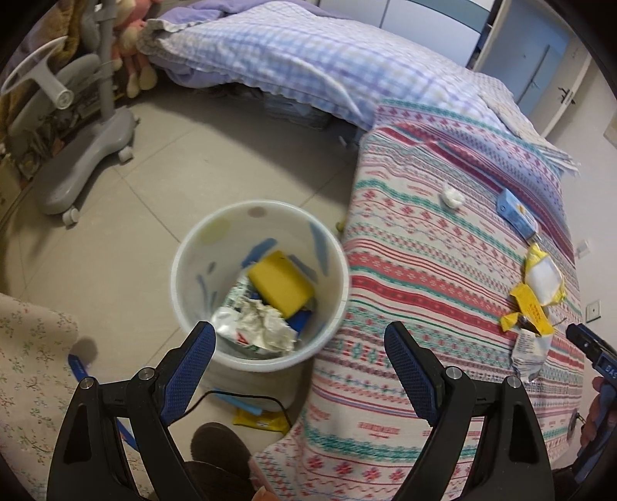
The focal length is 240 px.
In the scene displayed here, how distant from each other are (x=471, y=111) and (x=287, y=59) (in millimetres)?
442

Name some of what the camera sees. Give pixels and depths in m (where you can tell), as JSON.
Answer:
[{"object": "grey wheeled stand", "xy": [89, 166]}, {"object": "yellow sponge", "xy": [280, 285], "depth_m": 0.306}, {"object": "white wrapper", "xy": [528, 353]}, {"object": "blue carton", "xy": [517, 212]}, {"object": "striped bedspread", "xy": [424, 270], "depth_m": 0.233}, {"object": "white tissue ball", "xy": [452, 199], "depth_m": 0.274}]

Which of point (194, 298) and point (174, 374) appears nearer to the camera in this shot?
point (174, 374)

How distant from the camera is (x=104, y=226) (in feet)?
1.692

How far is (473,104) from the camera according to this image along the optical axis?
0.319 m

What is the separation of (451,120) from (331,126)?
58.0cm

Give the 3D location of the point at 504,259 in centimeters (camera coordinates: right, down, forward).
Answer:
(30.9, -0.1, 26.3)

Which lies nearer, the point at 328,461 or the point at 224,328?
the point at 328,461

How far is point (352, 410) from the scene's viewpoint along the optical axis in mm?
167

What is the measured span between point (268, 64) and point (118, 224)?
0.610 metres

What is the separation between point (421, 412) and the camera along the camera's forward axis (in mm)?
65

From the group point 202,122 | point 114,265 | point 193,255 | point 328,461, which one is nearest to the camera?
point 328,461

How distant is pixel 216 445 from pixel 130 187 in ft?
2.448

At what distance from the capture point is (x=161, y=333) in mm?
432

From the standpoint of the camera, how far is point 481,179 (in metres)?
0.334

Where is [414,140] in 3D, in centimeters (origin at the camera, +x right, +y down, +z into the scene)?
(19.9, -21.1, 34.6)

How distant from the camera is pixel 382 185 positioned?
11.23 inches

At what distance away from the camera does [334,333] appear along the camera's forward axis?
202 mm
